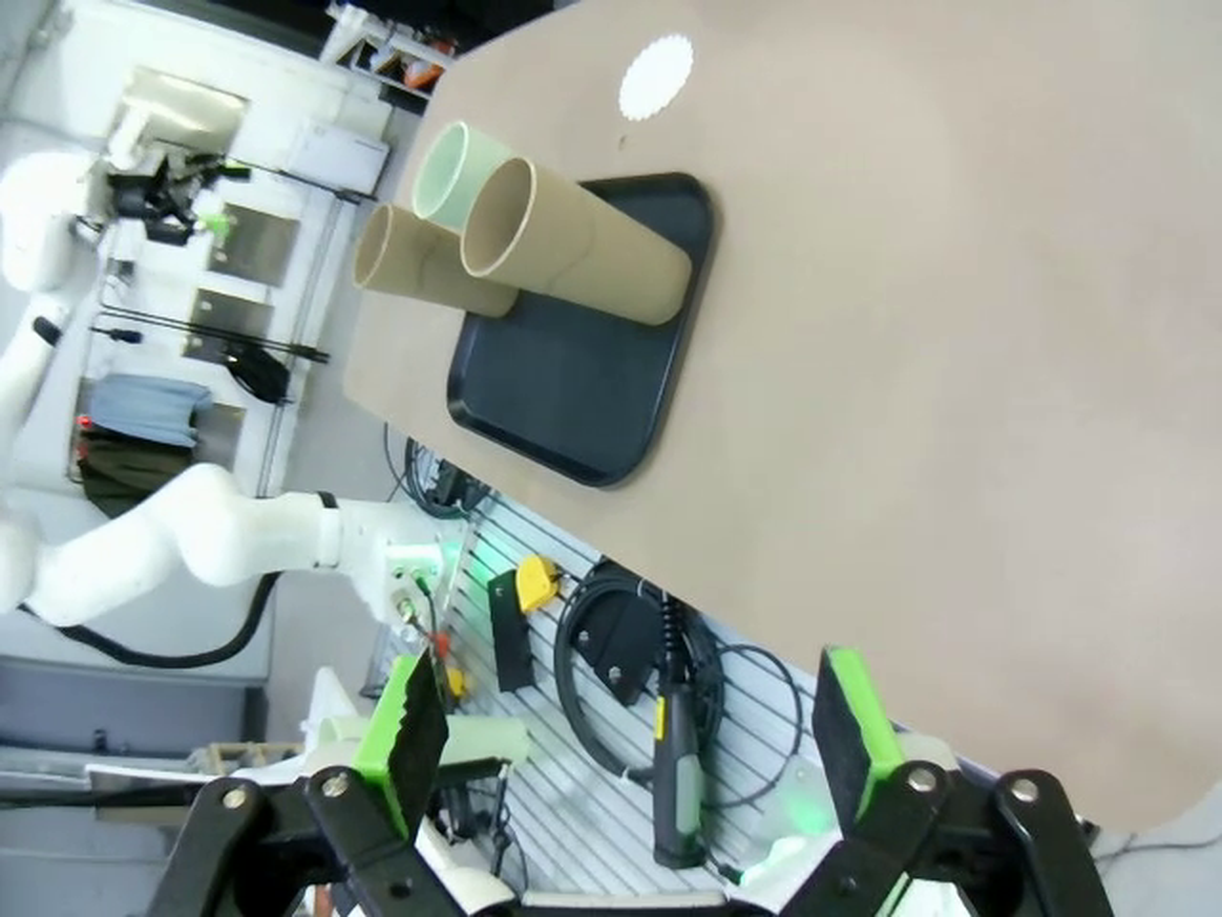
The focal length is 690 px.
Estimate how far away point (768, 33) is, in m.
0.480
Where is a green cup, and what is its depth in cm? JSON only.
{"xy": [451, 157], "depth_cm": 53.4}
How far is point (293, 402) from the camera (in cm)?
407.0
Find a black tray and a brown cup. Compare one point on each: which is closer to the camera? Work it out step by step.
Black tray: at (566, 383), depth ≈ 60.5 cm
Brown cup: at (541, 234), depth ≈ 40.4 cm
Compare the depths: 40.4 < 60.5
Answer: brown cup
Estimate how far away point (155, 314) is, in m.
3.309
